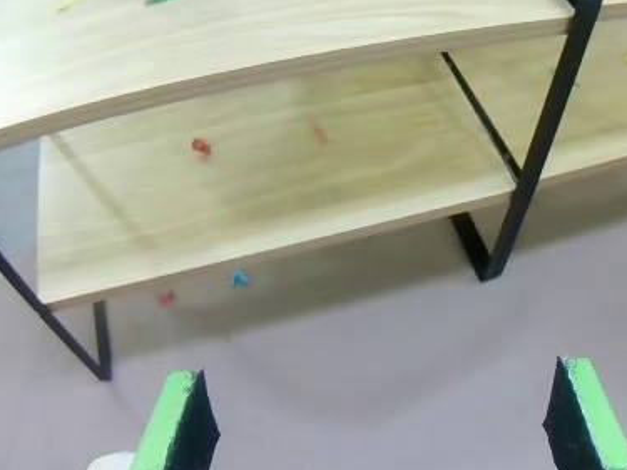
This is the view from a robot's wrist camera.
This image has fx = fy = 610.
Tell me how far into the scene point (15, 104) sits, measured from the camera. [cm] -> 31.1
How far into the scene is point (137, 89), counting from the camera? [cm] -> 30.9
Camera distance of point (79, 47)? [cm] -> 33.3
